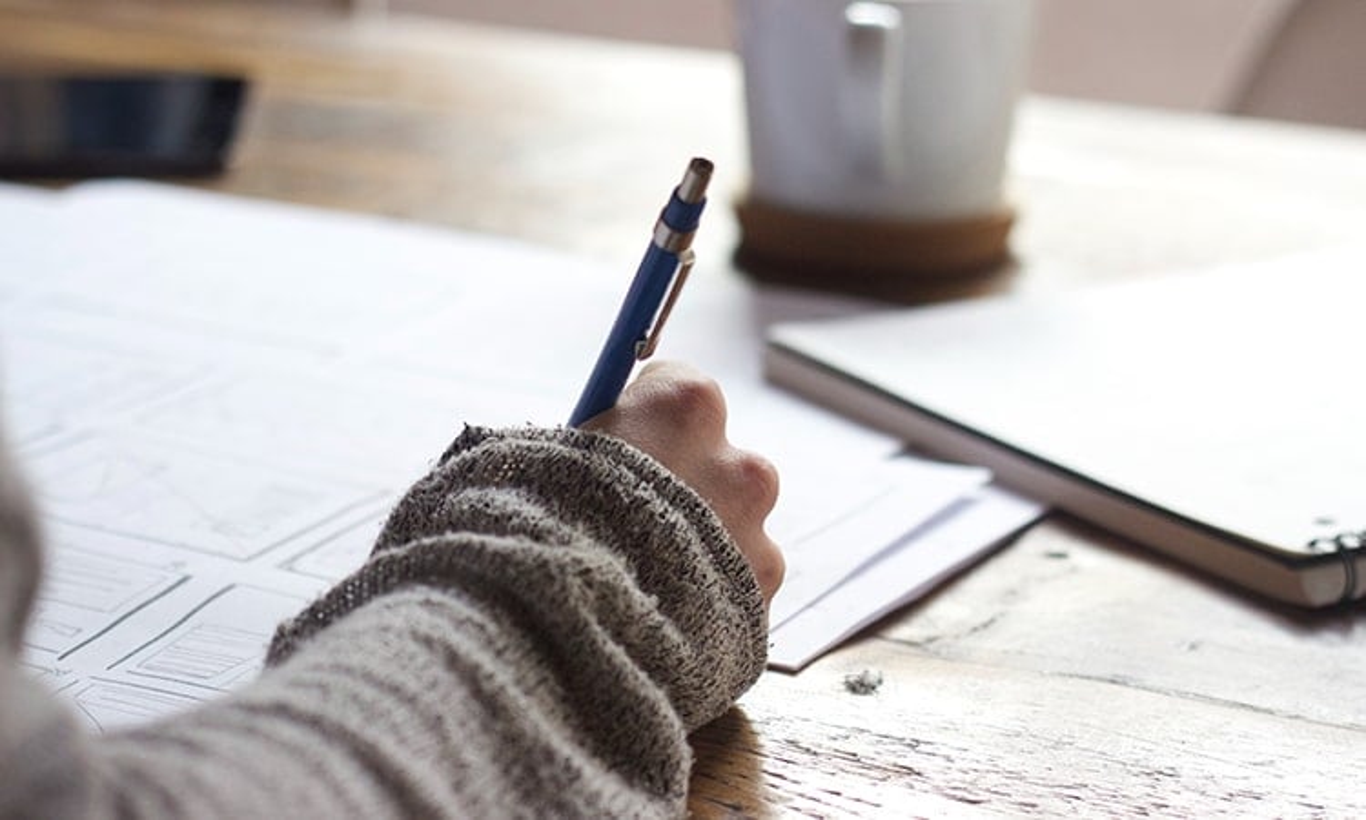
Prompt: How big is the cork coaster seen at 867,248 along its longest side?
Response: Looks like 4.3 in.

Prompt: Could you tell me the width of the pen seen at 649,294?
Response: About 0.5 in.

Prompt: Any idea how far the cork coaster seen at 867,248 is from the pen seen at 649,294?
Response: Approximately 14.9 in.

